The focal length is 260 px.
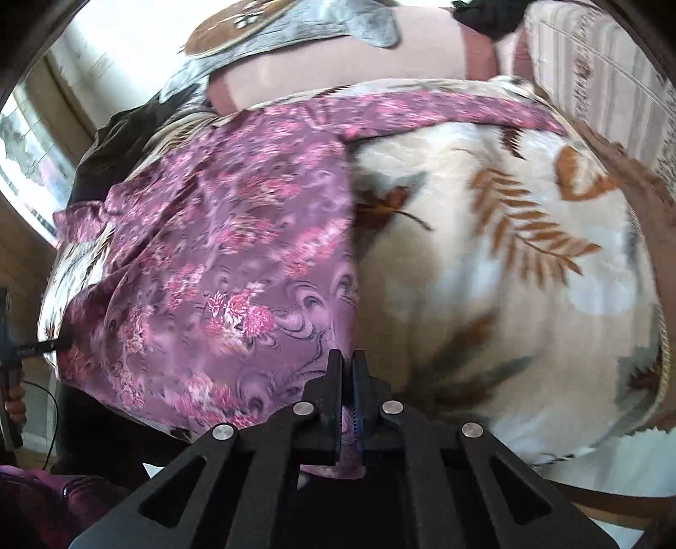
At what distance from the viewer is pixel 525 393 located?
141 millimetres

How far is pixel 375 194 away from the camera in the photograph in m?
0.250

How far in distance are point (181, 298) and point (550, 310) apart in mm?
325

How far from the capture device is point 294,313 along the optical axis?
168 mm

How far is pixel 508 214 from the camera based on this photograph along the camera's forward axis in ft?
0.657

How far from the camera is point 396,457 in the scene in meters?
0.063

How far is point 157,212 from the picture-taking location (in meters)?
0.313

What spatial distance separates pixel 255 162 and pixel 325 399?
338 mm

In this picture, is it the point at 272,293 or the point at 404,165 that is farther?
the point at 404,165

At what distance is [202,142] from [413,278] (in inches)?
19.77

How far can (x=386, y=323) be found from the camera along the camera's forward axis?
0.601 feet

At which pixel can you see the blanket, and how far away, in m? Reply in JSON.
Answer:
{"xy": [508, 274], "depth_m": 0.174}

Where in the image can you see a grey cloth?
(324,25)

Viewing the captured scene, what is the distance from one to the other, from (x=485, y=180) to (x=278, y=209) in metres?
0.210

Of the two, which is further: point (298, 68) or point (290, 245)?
point (298, 68)

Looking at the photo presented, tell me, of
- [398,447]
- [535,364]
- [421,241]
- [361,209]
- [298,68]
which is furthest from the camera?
[298,68]

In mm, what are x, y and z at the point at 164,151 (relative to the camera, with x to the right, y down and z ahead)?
(-452, -346, 478)

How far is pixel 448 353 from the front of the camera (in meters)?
0.168

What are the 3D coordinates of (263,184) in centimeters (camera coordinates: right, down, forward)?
(-9.5, -12.3, 28.3)
